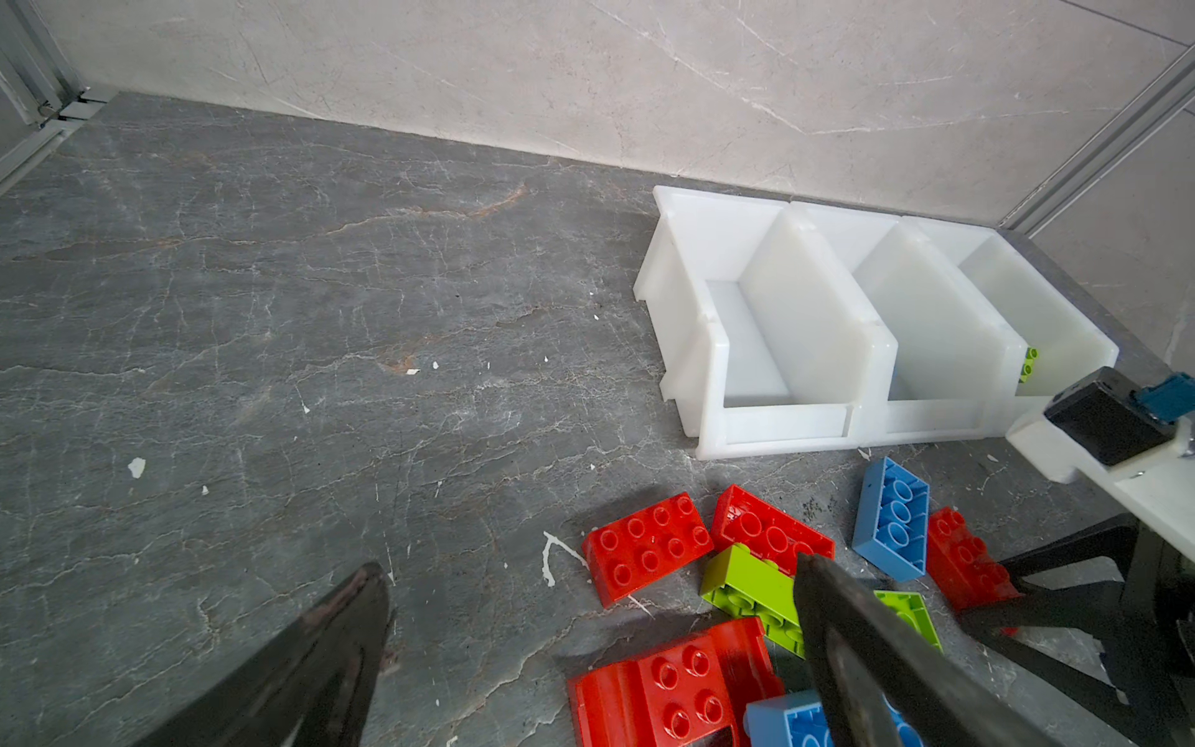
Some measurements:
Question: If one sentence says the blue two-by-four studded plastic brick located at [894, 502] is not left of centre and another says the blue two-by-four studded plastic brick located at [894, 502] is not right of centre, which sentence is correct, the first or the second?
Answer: The first.

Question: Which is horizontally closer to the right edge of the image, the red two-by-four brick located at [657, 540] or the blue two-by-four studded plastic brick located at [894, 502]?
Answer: The blue two-by-four studded plastic brick.

